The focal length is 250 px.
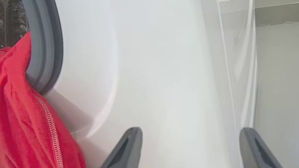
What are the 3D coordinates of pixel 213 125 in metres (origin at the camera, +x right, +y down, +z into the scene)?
(0.060, 0.039, 0.223)

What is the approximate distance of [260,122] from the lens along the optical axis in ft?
1.751

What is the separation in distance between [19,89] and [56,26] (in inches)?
4.05

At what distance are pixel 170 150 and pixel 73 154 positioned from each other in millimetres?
124

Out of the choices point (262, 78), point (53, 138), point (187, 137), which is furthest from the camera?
point (262, 78)

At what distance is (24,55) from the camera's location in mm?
315

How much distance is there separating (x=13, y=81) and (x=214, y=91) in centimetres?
23.7

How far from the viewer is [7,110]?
0.337 m

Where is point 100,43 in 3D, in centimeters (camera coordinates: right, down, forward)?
(-4.3, -3.7, 23.0)

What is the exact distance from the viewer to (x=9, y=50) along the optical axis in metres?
0.355

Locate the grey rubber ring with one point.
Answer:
(46, 30)

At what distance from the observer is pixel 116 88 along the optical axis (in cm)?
23.8

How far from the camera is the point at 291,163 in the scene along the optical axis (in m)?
0.433

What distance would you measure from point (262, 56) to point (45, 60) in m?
0.656

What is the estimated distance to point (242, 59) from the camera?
1.056ft

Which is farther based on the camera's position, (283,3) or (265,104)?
(283,3)

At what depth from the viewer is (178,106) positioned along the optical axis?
0.223 meters

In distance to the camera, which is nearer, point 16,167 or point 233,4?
point 233,4
